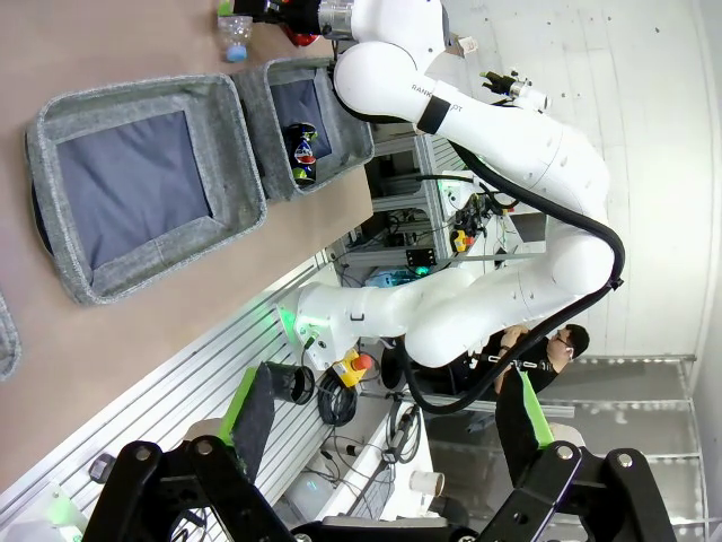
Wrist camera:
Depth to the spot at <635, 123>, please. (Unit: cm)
About 247.1cm.
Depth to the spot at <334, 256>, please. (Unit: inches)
Maybe 90.0in.
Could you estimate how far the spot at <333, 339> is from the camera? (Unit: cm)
Looks like 93.3cm.
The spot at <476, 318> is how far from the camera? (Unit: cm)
About 69.3cm from the camera.
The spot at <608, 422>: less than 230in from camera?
yes
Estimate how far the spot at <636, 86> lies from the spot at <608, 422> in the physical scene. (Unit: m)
Approximately 2.624m.
